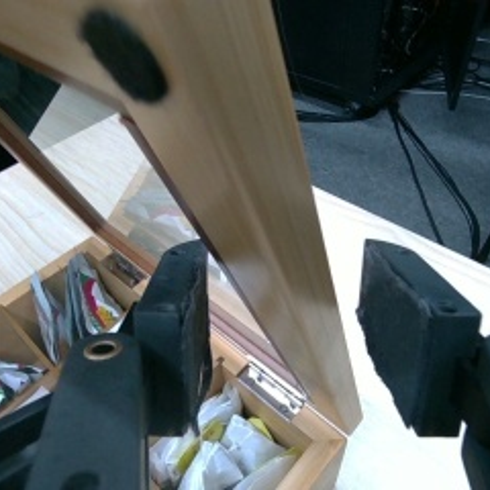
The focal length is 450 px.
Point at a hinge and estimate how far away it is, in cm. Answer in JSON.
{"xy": [264, 382], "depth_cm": 24.6}
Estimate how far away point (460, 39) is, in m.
1.477
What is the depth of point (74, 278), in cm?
30.3
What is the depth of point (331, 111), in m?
1.745
